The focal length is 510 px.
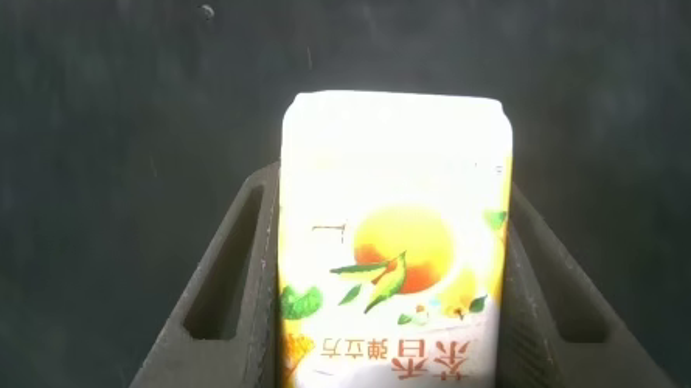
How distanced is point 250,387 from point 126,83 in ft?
0.460

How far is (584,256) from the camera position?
168 millimetres

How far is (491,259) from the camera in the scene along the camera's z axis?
0.289ft

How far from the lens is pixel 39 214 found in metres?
0.183

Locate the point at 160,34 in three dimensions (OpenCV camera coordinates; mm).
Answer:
(-64, -55, 175)

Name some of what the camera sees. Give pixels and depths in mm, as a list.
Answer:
- small yellow-white juice carton (396,278): 86 mm

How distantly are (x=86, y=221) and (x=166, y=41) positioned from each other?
0.071 meters

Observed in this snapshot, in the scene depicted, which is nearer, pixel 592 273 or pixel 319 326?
pixel 319 326

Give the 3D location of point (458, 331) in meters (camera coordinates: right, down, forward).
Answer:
(0.020, 0.024, 0.088)

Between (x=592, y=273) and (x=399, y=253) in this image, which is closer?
(x=399, y=253)

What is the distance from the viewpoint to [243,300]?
83 millimetres

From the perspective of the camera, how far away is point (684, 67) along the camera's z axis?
0.162m

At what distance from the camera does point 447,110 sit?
90 millimetres

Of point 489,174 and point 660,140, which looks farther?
point 660,140

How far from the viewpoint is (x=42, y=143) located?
0.181m

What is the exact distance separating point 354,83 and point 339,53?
0.44 inches

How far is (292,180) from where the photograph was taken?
0.088 metres

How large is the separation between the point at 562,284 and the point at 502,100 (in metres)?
0.091
